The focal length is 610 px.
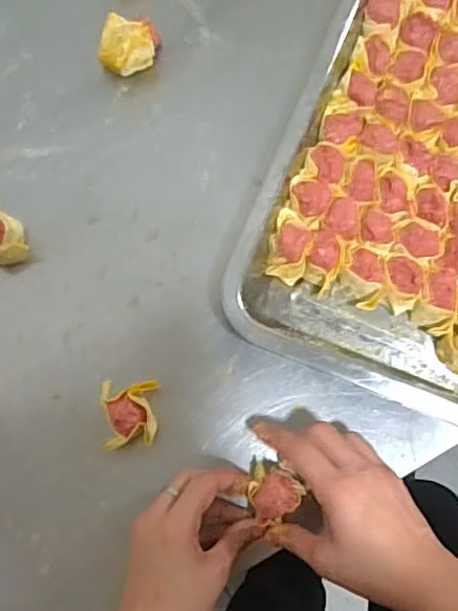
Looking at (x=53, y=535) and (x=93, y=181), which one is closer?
(x=53, y=535)

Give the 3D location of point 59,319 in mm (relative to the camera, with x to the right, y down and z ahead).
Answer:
(-127, 12, 460)

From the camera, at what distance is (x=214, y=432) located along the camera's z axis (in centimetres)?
44.0

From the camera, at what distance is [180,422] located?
443mm

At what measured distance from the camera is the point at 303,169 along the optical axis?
45.1 centimetres

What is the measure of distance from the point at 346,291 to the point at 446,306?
0.072 meters

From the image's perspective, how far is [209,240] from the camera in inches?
18.52

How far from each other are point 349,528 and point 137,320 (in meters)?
0.219

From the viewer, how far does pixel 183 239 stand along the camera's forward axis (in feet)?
1.546

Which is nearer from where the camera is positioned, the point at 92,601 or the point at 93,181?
the point at 92,601

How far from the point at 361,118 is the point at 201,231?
0.139 m

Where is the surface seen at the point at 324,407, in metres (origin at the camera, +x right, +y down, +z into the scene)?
(0.071, 0.076, 0.442)

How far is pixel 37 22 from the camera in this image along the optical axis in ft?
1.704

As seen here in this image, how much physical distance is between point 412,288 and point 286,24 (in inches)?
9.25

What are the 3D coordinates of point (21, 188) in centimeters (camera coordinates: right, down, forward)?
(-15.8, -8.7, 48.3)

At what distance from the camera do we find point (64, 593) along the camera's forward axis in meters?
0.409

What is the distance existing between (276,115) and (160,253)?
0.137 metres

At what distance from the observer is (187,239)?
471 mm

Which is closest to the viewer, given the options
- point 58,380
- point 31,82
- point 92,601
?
point 92,601

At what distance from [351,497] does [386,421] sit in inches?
4.27

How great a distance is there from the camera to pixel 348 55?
0.472m

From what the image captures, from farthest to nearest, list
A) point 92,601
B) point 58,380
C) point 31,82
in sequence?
point 31,82, point 58,380, point 92,601
